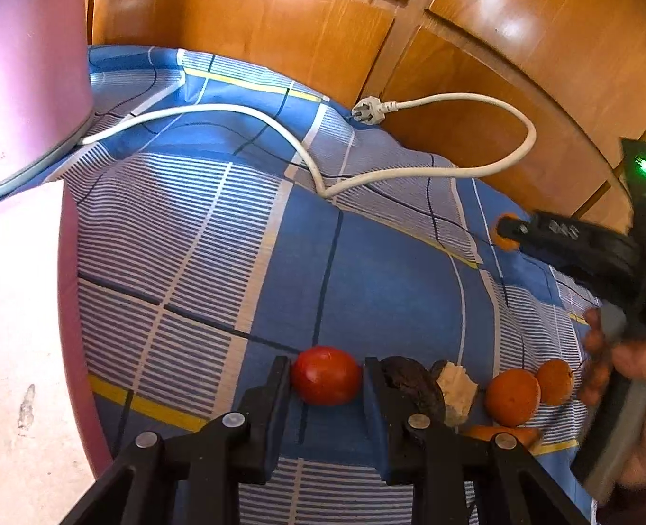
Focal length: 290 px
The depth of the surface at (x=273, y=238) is 163 mm.
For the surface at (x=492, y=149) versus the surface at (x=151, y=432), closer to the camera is the surface at (x=151, y=432).
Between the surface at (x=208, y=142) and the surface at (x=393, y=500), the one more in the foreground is the surface at (x=393, y=500).
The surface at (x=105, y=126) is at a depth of 180 mm.
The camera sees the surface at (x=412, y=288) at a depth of 176 mm.
